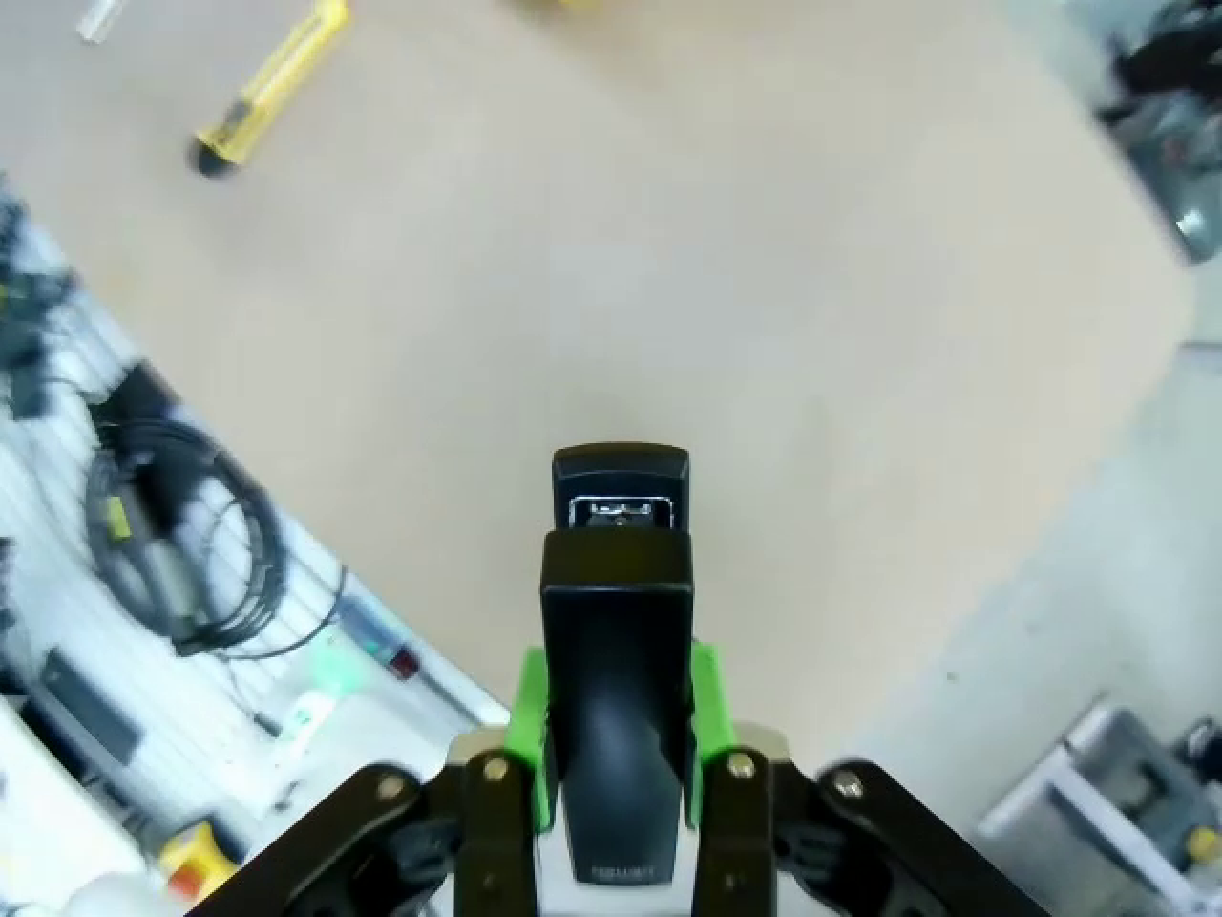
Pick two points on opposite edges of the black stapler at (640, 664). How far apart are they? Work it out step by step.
Real size ≈ 2.5 cm
Endpoints: (548, 666), (691, 663)
Size in the image = sqrt((691 - 548)^2 + (666 - 663)^2) = 143 px
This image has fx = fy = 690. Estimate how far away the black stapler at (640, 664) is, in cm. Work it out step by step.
Distance from the camera = focal length * real size / size in the image = 690 * 2.5 / 143 = 12.1 cm
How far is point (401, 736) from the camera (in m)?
0.555
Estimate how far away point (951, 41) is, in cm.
36.6
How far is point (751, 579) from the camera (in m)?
0.434
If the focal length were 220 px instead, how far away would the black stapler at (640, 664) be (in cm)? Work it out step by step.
Distance from the camera = focal length * real size / size in the image = 220 * 2.5 / 143 = 3.8 cm
